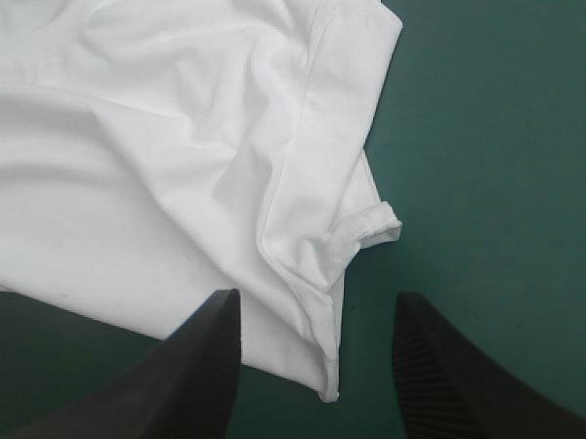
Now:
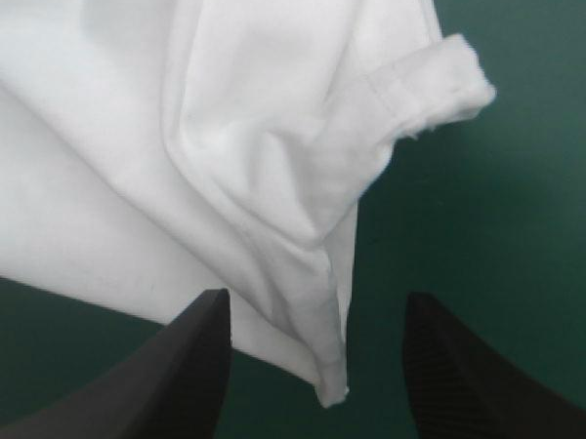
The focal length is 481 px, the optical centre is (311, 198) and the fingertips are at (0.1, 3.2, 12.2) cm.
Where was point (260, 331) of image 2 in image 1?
[288, 358]
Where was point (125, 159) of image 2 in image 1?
[228, 256]
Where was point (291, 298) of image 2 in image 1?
[314, 318]
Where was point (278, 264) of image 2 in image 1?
[308, 300]
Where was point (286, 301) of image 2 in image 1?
[311, 320]
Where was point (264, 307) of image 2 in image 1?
[298, 328]
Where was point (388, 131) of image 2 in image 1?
[358, 235]
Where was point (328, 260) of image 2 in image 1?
[332, 300]
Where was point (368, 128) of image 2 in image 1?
[350, 234]
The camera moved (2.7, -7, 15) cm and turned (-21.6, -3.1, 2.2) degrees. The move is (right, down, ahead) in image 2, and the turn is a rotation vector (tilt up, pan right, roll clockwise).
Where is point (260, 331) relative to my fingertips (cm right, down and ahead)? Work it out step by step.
Match in image 1: (288, 358)
Lens distortion: small
With the camera's turn undone = (288, 358) rotated by (21.6, 3.1, -2.2) degrees = (317, 171)
Parallax in y = 171 - 331 = -160 px
Pixels from centre = 171 - 198 = -27 px
Depth = (focal length * move down - pixels from centre * move ahead) / parallax = (481 * (-7) - (-27) * 15) / (-160) = (-3367 - (-405)) / (-160) = -2962 / (-160) = 18.5 cm
Right of the camera = (x - centre x) * depth / focal length = (260 - 311) * 18.5 / 481 = -2.0 cm
Down from the camera = (y - centre y) * depth / focal length = (331 - 198) * 18.5 / 481 = 5.1 cm
Offset = (right, down, depth) - fingertips = (-2.0, 5.1, 18.5) - (0.1, 3.2, 12.2) = (-2.1, 1.9, 6.3) cm
Would closing now pinch that exact spot? no
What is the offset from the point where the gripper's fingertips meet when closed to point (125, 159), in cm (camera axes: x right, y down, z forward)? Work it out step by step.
Match in image 1: (228, 256)
Lens distortion: small
With the camera's turn undone = (228, 256) rotated by (21.6, 3.1, -2.2) degrees = (252, 75)
Parallax in x = 252 - 125 = 127 px
Pixels from centre = 252 - 311 = -59 px
Depth = (focal length * move right - pixels from centre * move ahead) / parallax = (481 * 2.7 - (-59) * 15) / 127 = (1298.7 - (-885)) / 127 = 2183.7 / 127 = 17.2 cm
Right of the camera = (x - centre x) * depth / focal length = (125 - 311) * 17.2 / 481 = -6.7 cm
Down from the camera = (y - centre y) * depth / focal length = (159 - 198) * 17.2 / 481 = -1.4 cm
Offset = (right, down, depth) - fingertips = (-6.7, -1.4, 17.2) - (0.1, 3.2, 12.2) = (-6.8, -4.6, 5.0) cm
Would closing now pinch that exact spot? no
